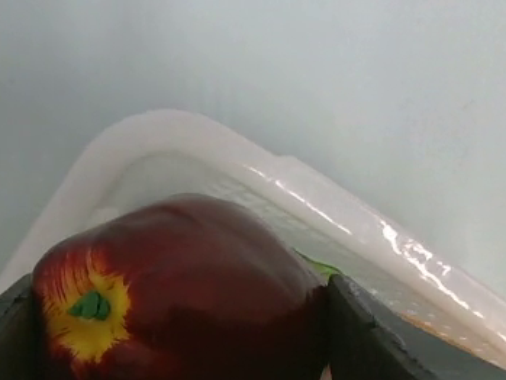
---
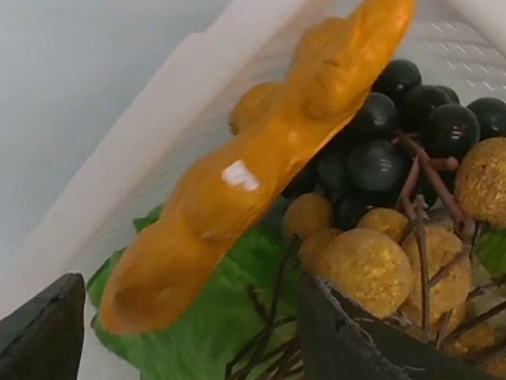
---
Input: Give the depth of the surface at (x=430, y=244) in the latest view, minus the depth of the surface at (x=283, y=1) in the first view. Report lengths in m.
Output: -0.137
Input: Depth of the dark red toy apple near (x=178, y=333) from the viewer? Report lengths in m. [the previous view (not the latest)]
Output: 0.114
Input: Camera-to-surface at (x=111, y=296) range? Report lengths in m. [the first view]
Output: 0.117
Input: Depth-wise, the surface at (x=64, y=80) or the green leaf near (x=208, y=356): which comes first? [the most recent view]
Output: green leaf near (x=208, y=356)
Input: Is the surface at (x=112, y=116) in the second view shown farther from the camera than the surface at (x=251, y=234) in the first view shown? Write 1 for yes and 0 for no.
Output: 1
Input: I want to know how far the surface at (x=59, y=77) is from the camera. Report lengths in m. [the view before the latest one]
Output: 0.277
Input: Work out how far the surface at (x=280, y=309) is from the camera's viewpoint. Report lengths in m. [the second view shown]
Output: 0.200
